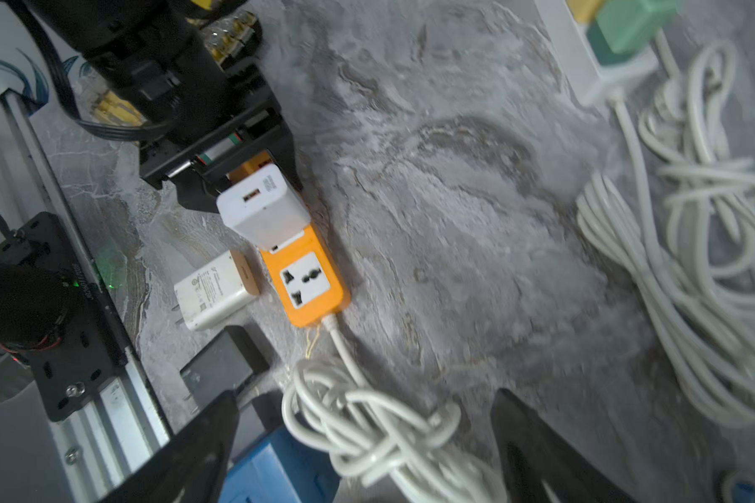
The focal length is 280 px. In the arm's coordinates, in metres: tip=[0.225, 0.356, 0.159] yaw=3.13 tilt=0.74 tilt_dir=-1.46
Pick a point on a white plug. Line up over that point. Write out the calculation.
White plug: pixel (262, 209)
Where the gripper would land: (389, 364)
Offset right in the picture ~ -0.082 m
Offset up in the picture ~ 0.098 m
Picture right, in the arm's axes = (cos(yaw), sin(yaw)) = (cos(3.13), sin(3.13)) = (-1.000, 0.012)
Picture up, in the arm's axes = (-sin(yaw), cos(yaw)) = (-0.012, -1.000)
Move = offset right * picture right + offset up * picture up = -0.082 * (-1.000, 0.012) + 0.098 * (-0.012, -1.000) = (0.081, -0.099) m
New position = tip + move = (0.225, 0.356) + (0.081, -0.099) = (0.306, 0.257) m
Distance to move = sqrt(0.081**2 + (-0.099)**2) = 0.128 m
Already lined up (within 0.02 m)? 0.128 >= 0.02, so no
